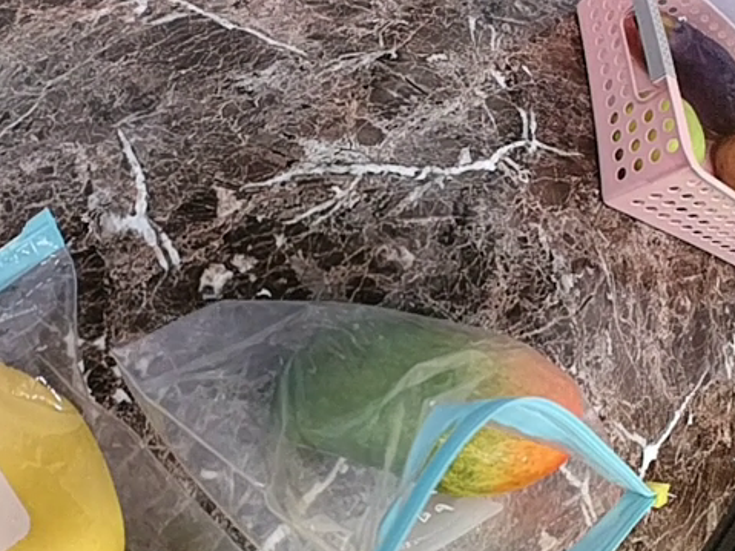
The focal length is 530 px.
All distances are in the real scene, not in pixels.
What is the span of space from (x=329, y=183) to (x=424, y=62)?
0.356 ft

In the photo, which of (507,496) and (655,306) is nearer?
(507,496)

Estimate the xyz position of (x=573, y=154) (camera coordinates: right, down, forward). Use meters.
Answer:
(0.139, -0.082, 0.333)

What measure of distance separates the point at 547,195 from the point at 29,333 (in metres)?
0.288

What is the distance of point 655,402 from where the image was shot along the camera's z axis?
12.37 inches

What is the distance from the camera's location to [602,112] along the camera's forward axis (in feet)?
1.115

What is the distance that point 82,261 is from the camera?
197 millimetres

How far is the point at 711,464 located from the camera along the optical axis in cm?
33.1

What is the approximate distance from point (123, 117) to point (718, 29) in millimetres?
479

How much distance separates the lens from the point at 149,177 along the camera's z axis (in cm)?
21.7

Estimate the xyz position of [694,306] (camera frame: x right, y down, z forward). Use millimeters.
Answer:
(255, 22, 357)

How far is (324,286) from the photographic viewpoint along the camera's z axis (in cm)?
23.9

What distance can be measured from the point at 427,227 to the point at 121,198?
149 millimetres

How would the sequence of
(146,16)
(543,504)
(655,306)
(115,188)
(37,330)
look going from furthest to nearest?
(655,306)
(543,504)
(146,16)
(115,188)
(37,330)

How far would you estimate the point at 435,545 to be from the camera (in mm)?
230

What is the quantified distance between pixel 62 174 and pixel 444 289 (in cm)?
19.0

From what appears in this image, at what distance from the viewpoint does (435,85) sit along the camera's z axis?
29.6 cm

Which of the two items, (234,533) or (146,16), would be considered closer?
(234,533)

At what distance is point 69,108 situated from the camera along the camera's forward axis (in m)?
0.208

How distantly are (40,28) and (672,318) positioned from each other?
436 mm

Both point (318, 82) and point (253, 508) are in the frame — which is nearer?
point (253, 508)

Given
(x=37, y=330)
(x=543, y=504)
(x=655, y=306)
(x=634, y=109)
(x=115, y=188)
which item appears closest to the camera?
(x=37, y=330)

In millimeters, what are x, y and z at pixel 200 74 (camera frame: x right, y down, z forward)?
(-82, -100, 238)
